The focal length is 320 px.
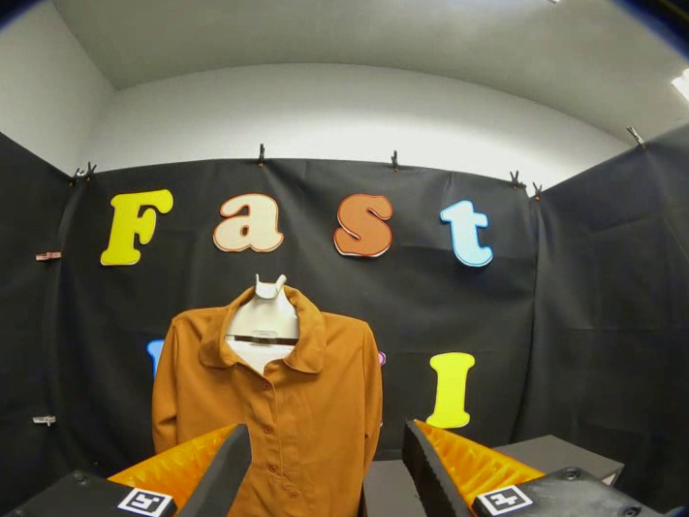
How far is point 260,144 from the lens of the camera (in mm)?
1238

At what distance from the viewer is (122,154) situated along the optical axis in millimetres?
1254

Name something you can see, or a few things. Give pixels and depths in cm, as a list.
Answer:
- orange-brown button-up shirt [284, 417]: 48.6 cm
- white mannequin torso [265, 319]: 56.6 cm
- dark grey box [565, 456]: 44.8 cm

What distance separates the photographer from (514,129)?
58.48 inches

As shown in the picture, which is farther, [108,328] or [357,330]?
[108,328]

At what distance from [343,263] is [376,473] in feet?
2.336

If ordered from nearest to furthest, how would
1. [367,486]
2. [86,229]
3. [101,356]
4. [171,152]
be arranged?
1. [367,486]
2. [101,356]
3. [86,229]
4. [171,152]

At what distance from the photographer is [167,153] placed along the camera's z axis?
1264 mm

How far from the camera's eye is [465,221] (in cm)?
111.2

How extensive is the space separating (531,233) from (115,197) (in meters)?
1.667

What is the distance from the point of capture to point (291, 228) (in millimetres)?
1034

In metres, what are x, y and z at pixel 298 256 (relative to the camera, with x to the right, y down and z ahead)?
(-0.144, -0.009, 1.003)

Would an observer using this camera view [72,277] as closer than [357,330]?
No

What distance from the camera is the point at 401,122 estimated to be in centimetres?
137.2

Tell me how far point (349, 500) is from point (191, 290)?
0.809 meters

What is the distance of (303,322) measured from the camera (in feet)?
1.789

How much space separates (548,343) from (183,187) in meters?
1.503

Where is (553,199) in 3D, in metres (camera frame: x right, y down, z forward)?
(0.896, -0.320, 1.131)
